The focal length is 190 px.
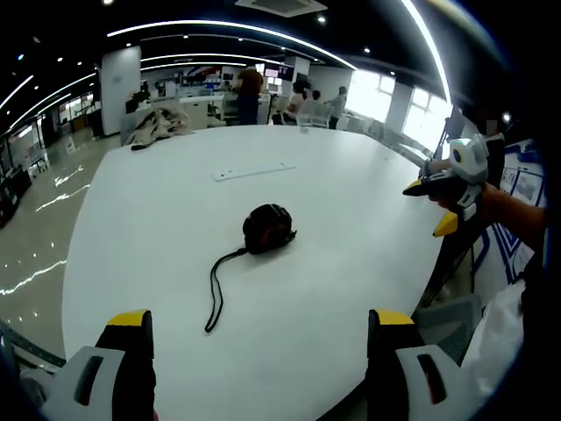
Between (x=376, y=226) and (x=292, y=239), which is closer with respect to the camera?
(x=292, y=239)

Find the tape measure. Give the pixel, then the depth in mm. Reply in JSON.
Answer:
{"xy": [268, 228], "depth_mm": 306}

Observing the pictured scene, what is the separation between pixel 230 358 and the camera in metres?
0.201

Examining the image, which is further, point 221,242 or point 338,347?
point 221,242

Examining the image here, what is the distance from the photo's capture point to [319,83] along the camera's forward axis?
5152 mm

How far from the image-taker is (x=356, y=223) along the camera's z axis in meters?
0.460

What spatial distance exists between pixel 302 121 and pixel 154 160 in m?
2.947

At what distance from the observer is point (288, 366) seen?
0.662 ft

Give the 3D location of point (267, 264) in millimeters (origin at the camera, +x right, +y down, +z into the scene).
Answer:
(-3, 76, 330)

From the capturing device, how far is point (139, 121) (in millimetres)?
794

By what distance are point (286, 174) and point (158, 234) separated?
426 millimetres

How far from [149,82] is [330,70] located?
5916mm

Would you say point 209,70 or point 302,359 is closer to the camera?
point 302,359

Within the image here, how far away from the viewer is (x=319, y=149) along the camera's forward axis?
88.7 centimetres

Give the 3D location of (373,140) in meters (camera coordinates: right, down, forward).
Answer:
(1.069, -0.831, 1.563)

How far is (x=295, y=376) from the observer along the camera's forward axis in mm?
190

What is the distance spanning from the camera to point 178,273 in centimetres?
28.7

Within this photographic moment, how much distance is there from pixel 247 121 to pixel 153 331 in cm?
316.5
